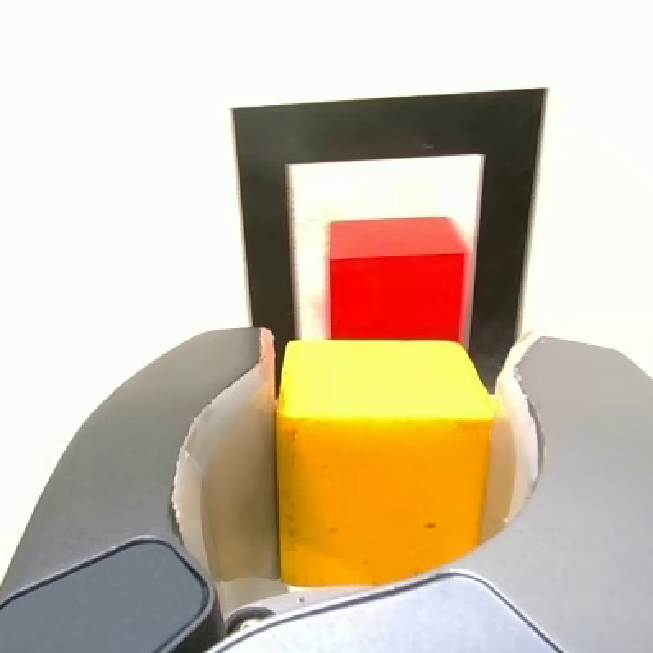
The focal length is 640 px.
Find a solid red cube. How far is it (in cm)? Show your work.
Location: (397, 269)
Opposite edges: (330, 277), (464, 279)
Span in pixels = sqrt((464 - 330)^2 + (279 - 277)^2) = 134 px
Actual span: about 3.9 cm
Depth = focal length * actual span / span in pixels = 640 * 3.9 / 134 = 18.6 cm
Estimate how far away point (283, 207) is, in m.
0.217
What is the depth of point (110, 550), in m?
0.073
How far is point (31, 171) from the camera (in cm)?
21.7
